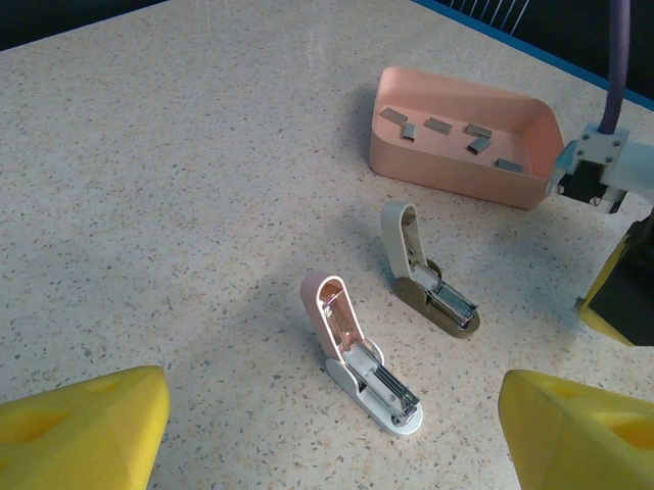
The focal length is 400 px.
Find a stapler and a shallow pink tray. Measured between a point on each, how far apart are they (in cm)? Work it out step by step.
Stapler: at (355, 359), depth ≈ 24.2 cm
Shallow pink tray: at (436, 160), depth ≈ 33.6 cm
Offset across the image ≈ 16.0 cm
Depth offset = 33.6 − 24.2 = 9.4 cm
Total distance = √(offset across the image² + depth offset²) = √(16.0² + 9.4²) = 18.6 cm
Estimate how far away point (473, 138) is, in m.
0.43
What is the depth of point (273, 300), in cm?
28.3
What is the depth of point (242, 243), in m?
0.31
